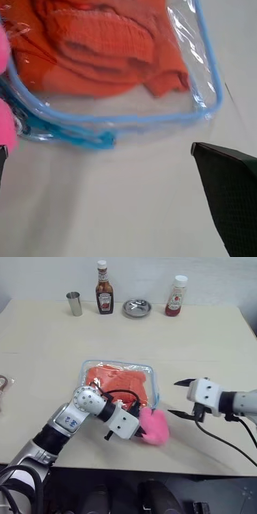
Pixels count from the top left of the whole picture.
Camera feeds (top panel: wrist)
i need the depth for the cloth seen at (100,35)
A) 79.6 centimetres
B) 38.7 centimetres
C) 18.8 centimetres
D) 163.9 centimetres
C
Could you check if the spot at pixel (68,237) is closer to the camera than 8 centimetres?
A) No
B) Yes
A
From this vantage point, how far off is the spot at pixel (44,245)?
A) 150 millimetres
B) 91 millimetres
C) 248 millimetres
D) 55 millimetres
A
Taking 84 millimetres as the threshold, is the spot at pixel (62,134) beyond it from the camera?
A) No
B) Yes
B
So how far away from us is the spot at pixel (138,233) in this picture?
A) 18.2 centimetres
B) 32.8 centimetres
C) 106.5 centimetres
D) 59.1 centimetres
A
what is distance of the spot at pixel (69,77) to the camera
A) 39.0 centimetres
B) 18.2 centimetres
B
